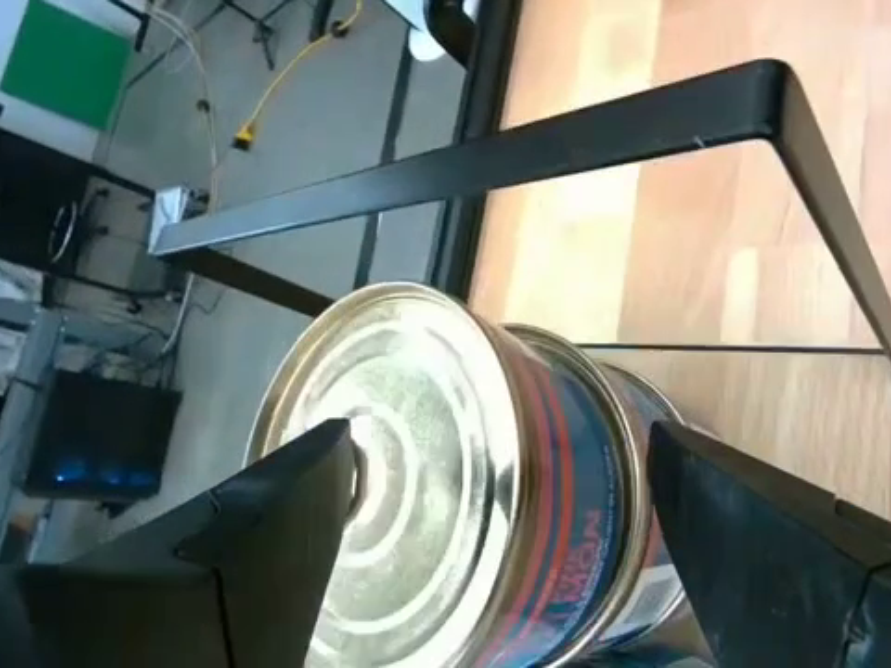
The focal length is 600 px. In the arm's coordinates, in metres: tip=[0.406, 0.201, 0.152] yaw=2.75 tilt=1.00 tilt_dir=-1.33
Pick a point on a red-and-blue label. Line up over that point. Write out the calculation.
Red-and-blue label: pixel (581, 500)
Where the gripper would land: (506, 444)
Offset right in the picture ≈ 0.009 m
Offset up in the picture ≈ -0.010 m
Picture right, in the arm's axes = (cos(yaw), sin(yaw)) = (cos(2.75), sin(2.75)) = (-0.924, 0.382)
Picture up, in the arm's axes = (-sin(yaw), cos(yaw)) = (-0.382, -0.924)
Move = offset right · picture right + offset up · picture up = 0.009 · (-0.924, 0.382) + (-0.010) · (-0.382, -0.924) = (-0.004, 0.013) m
New position = tip + move = (0.406, 0.201) + (-0.004, 0.013) = (0.402, 0.214) m
Distance to move = √((-0.004)² + 0.013²) = 0.014 m
Lined up before the move (within 0.02 m)? 0.014 < 0.02, so yes
